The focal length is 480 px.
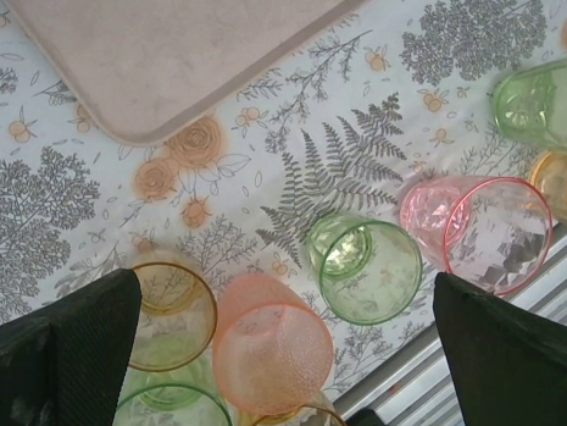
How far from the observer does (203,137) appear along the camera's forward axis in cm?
35.8

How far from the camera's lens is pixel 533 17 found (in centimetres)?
39.5

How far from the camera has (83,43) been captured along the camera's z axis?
327 mm

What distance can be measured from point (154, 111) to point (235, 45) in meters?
0.076

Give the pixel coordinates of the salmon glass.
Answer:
(273, 353)

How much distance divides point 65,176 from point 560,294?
44.9 cm

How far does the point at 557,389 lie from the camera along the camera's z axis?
79 millimetres

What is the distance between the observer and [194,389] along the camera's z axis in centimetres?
30.1

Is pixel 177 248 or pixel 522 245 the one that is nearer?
pixel 522 245

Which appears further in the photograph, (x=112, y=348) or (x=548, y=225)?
(x=548, y=225)

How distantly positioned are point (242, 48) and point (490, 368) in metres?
0.298

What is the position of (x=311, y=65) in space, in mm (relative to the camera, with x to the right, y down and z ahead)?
(21, -112, 365)

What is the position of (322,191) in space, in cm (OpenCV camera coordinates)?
(3.1, -1.8, 38.6)

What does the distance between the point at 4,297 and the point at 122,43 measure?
0.205 metres

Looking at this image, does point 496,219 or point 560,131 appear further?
point 496,219

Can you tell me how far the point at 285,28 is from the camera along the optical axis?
353 millimetres

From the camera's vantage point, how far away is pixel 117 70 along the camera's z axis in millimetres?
335

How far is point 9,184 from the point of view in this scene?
33.7 centimetres
